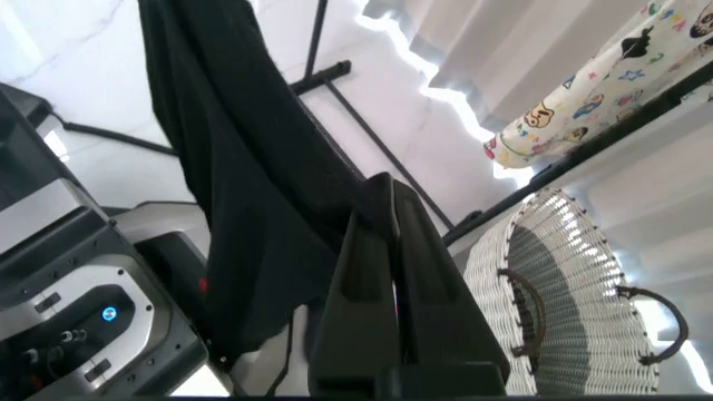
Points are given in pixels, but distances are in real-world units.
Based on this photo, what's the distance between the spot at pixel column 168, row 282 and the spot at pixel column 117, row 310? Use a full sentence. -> The distance separating the spot at pixel column 168, row 282 and the spot at pixel column 117, row 310 is roughly 0.248 m.
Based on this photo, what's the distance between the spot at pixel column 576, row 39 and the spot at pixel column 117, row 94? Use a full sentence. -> The distance separating the spot at pixel column 576, row 39 and the spot at pixel column 117, row 94 is roughly 1.314 m.
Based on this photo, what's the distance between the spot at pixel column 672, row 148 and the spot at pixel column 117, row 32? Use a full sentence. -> The distance separating the spot at pixel column 672, row 148 and the spot at pixel column 117, row 32 is roughly 1.660 m.
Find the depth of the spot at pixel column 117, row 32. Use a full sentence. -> Relative to the camera, the spot at pixel column 117, row 32 sits at a depth of 1.121 m.
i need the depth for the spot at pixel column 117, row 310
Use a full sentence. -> The camera is separated from the spot at pixel column 117, row 310 by 0.444 m.
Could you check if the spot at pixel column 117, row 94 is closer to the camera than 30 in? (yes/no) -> no
